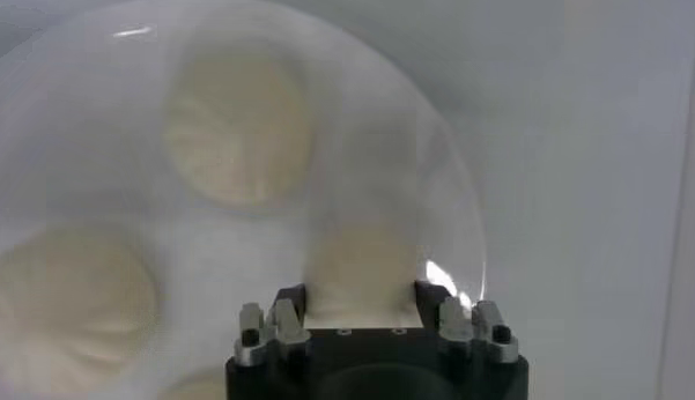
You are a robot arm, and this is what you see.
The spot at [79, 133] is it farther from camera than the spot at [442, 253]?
no
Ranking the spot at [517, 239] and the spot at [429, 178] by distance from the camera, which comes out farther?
the spot at [517, 239]
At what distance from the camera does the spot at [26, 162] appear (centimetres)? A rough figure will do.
19 cm
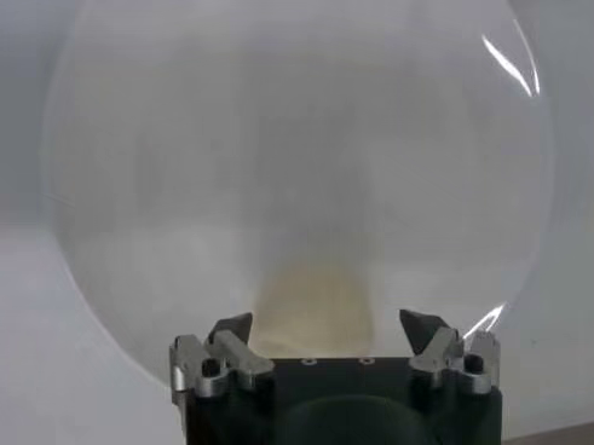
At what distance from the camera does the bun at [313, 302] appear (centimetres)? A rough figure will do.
27 cm
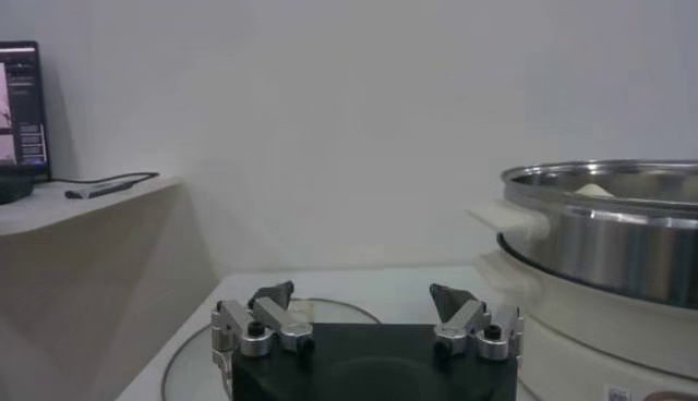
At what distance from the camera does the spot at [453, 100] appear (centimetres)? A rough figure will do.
66 cm
